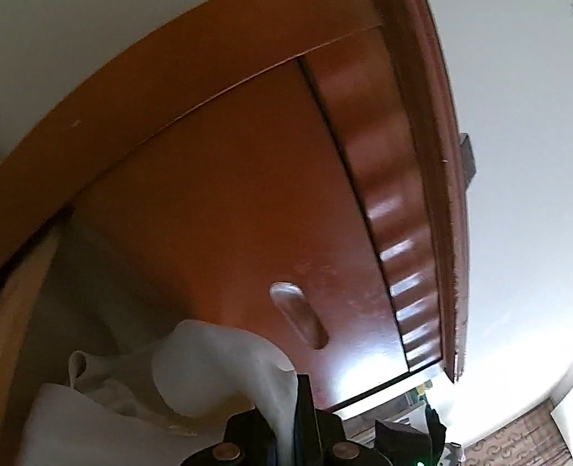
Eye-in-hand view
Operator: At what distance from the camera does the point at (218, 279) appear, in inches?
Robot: Estimated at 9.3 in.
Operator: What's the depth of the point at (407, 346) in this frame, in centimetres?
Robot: Maybe 35.4 cm.
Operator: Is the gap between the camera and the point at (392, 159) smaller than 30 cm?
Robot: yes
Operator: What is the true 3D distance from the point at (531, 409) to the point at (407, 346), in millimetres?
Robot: approx 3940 mm
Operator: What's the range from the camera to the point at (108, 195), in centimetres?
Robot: 18.0 cm from the camera.
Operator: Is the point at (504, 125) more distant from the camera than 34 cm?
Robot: yes
